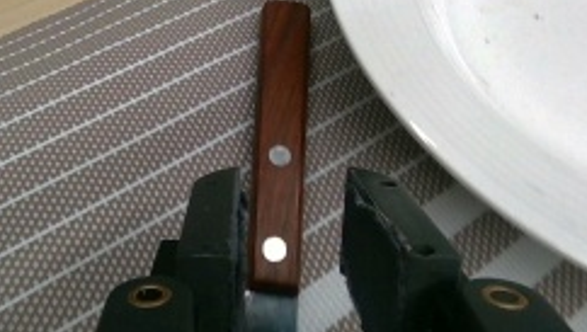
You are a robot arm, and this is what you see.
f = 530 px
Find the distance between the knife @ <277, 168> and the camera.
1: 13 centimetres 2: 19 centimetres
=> 1
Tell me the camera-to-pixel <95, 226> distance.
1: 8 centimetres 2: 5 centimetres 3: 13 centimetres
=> 3
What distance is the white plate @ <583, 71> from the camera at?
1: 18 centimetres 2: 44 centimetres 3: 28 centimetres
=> 1
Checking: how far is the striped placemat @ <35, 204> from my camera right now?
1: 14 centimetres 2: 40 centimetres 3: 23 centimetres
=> 1
